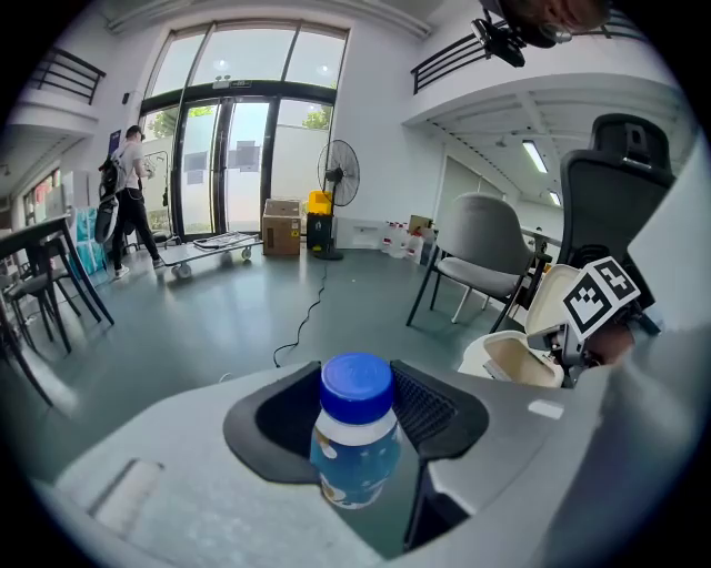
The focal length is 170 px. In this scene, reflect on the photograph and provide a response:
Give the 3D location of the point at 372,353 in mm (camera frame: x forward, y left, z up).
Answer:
(798, -90, -368)

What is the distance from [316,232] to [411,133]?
267.4 cm

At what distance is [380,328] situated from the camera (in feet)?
3.245

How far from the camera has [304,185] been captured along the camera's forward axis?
102.15 inches

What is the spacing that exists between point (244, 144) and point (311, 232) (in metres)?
1.883

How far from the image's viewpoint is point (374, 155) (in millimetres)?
2487

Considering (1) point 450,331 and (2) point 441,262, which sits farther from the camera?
(1) point 450,331

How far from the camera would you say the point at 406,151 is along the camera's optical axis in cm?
263.6

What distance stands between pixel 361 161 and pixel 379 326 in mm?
2699

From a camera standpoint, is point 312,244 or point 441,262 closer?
point 441,262

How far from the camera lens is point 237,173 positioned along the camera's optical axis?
6.930 feet

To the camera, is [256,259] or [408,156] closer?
[256,259]

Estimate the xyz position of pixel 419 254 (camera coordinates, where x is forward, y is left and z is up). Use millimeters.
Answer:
(2666, -1074, 424)

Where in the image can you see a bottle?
(357, 434)

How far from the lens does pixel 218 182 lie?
6.612ft

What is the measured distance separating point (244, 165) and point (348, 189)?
176.2 centimetres

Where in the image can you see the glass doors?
(240, 154)

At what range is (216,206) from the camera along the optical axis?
7.097 feet

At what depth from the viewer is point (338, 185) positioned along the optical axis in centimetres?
226.0
